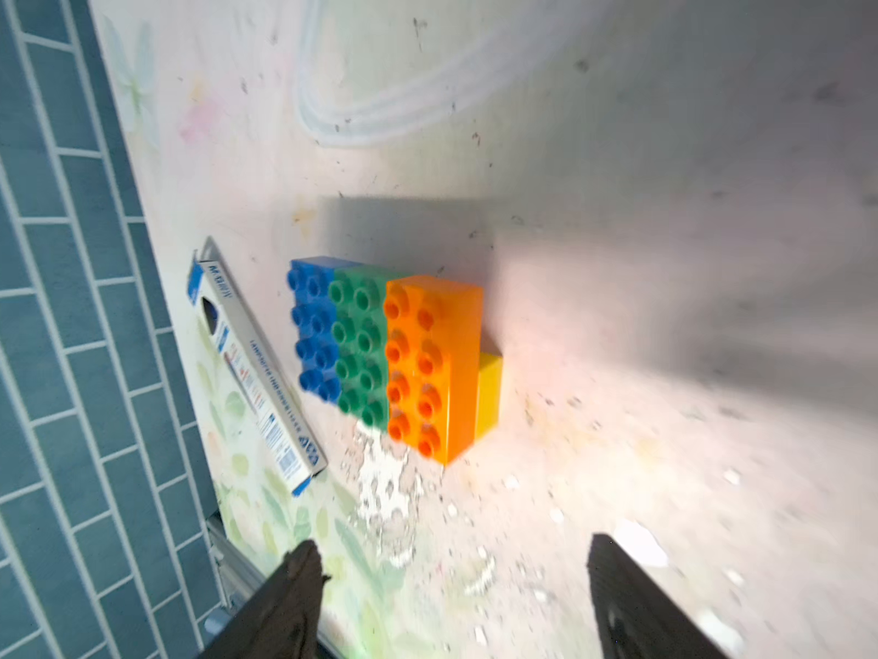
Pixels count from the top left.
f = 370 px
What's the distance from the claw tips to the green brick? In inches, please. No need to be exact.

4

